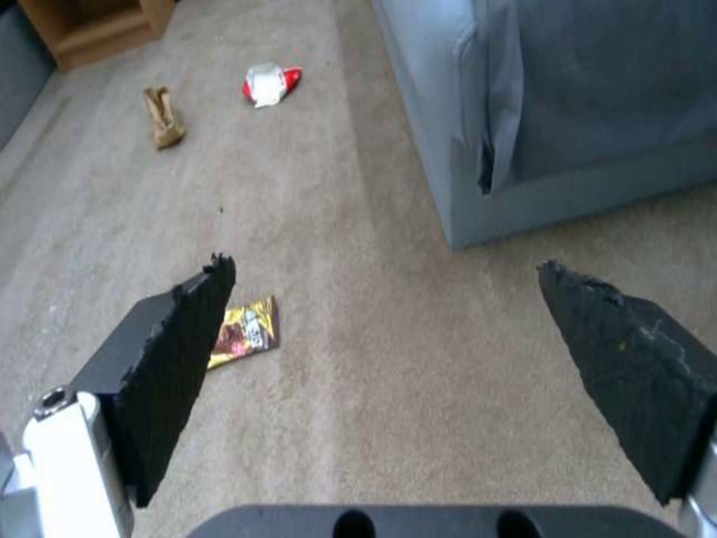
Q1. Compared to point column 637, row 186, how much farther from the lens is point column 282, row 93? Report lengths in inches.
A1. 16.7 inches

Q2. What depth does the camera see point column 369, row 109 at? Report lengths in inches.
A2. 33.3 inches

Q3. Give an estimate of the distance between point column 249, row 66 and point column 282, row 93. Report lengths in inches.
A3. 9.7 inches

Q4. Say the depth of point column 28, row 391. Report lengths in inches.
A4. 24.1 inches

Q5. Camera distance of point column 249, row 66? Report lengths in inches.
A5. 43.8 inches

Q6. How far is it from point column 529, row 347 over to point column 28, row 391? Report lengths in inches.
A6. 31.5 inches

